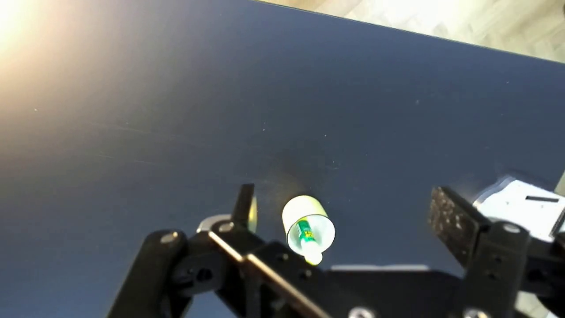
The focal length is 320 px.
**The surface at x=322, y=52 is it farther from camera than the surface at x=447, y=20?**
No.

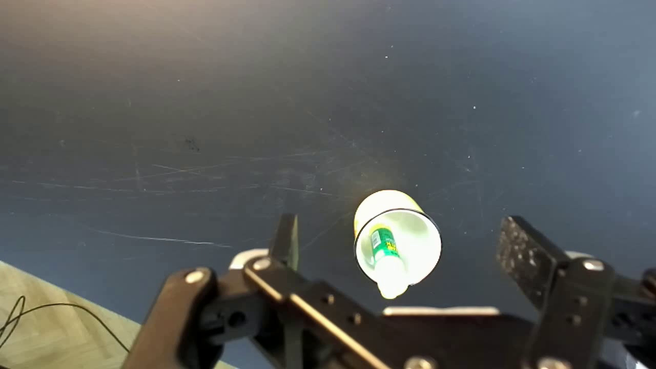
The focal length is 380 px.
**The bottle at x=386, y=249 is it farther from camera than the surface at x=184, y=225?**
No.

